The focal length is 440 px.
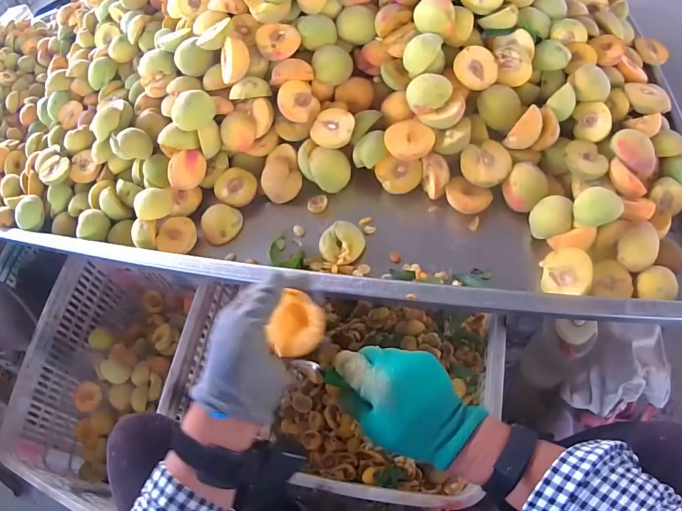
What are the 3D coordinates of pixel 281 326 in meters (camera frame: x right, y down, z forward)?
(-0.053, 0.063, 0.387)

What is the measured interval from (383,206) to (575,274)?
27.5cm

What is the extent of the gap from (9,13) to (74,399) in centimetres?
192.9

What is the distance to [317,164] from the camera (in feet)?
1.854

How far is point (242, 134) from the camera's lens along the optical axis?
0.597m

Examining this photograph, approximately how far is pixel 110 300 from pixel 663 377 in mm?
1129

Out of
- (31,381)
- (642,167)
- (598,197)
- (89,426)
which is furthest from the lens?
(89,426)

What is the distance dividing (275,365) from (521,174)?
1.195 ft

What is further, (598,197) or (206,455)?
(598,197)

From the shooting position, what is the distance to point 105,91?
0.706m

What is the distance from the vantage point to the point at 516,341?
616mm

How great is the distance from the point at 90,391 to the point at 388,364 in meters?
0.741

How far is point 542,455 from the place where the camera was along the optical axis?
29.2cm

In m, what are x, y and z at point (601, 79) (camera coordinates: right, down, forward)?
(0.360, -0.234, 0.490)

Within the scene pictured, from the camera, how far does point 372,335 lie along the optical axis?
73.6 cm

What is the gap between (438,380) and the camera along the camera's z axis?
13.96 inches

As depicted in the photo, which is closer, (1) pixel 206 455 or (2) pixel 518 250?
(1) pixel 206 455

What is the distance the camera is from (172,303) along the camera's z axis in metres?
0.989

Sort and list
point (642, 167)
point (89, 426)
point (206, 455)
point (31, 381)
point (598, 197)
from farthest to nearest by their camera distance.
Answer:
point (89, 426)
point (31, 381)
point (642, 167)
point (598, 197)
point (206, 455)

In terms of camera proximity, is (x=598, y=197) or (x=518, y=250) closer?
(x=598, y=197)

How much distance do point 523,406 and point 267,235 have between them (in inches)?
22.94

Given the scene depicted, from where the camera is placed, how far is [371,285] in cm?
45.6

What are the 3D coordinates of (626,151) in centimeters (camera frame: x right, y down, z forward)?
(35.9, -12.4, 45.5)
